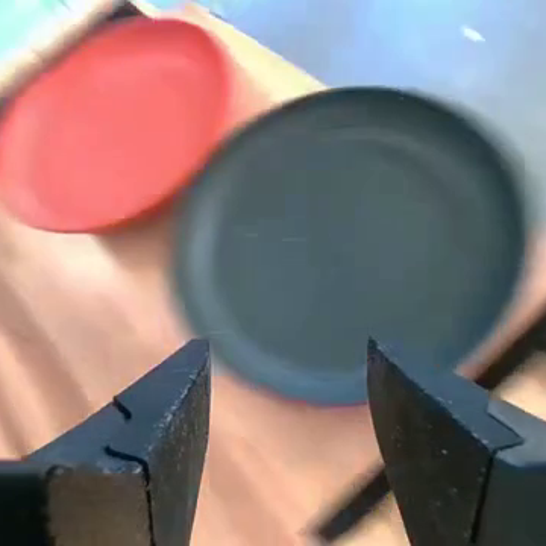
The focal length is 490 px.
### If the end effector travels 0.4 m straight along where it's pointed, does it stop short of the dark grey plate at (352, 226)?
no

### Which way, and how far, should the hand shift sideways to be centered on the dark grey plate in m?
right: 0.05

